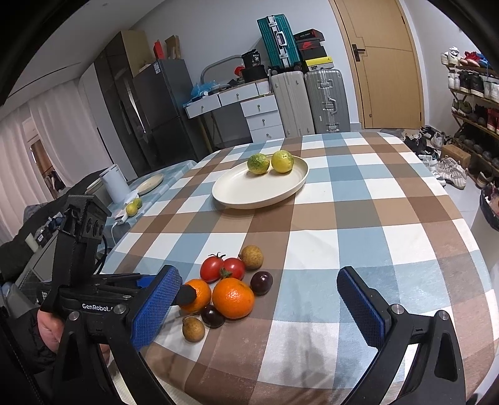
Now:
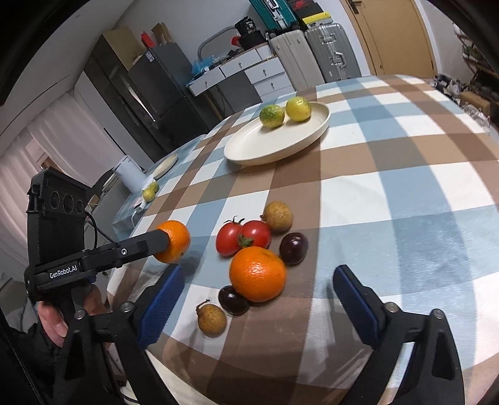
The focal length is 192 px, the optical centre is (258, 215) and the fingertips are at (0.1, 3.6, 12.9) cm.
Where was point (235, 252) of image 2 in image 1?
[216, 279]
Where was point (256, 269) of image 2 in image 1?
[234, 294]
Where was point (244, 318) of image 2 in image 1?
[219, 330]
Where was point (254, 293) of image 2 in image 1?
[230, 312]
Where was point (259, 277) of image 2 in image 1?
[235, 300]
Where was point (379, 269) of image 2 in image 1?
[324, 303]
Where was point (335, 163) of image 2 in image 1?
[304, 218]
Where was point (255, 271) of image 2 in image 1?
[233, 296]
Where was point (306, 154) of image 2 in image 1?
[281, 206]
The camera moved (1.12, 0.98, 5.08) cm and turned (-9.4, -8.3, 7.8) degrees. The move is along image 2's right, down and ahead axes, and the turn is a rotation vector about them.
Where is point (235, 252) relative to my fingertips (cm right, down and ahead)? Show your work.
Same point in image 1: (216, 279)
Lens distortion: too large to triangulate
Depth by eye ≈ 17.5 cm
Right of the camera = (x - centre x) · depth / focal length = (235 - 258) · 17.5 / 192 = -2.1 cm
Down from the camera = (y - centre y) · depth / focal length = (252 - 215) · 17.5 / 192 = 3.4 cm
Offset = (right, down, depth) - fingertips = (-2.1, 3.4, 17.5) - (0.1, 3.6, 12.9) = (-2.2, -0.2, 4.6) cm
Between the fingers? no
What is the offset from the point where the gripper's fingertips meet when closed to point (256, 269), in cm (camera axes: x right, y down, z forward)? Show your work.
Same point in image 1: (234, 294)
Lens distortion: too large to triangulate
Depth by eye ≈ 12.1 cm
Right of the camera = (x - centre x) · depth / focal length = (256 - 258) · 12.1 / 192 = -0.1 cm
Down from the camera = (y - centre y) · depth / focal length = (269 - 215) · 12.1 / 192 = 3.4 cm
Offset = (right, down, depth) - fingertips = (-0.1, 3.4, 12.1) - (0.1, 3.6, 12.9) = (-0.2, -0.2, -0.8) cm
Between the fingers? yes
